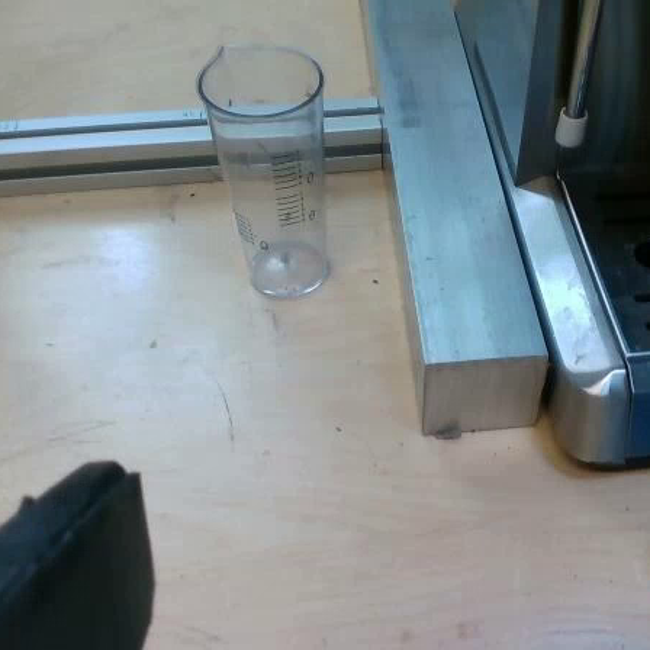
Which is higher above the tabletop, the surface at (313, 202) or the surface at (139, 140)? It's the surface at (313, 202).
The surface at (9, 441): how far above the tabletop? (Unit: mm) Its height is 0 mm.
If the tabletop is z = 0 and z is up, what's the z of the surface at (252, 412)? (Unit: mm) Its height is 0 mm.
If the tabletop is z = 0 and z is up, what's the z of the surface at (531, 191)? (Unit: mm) It's 51 mm up.
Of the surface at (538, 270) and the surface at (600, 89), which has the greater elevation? It's the surface at (600, 89).
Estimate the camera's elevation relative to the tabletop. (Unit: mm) It's 322 mm up.
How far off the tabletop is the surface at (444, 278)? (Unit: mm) It's 50 mm up.
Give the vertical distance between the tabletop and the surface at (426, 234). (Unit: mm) It's 50 mm up.
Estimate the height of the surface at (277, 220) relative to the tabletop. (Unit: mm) Its height is 53 mm.
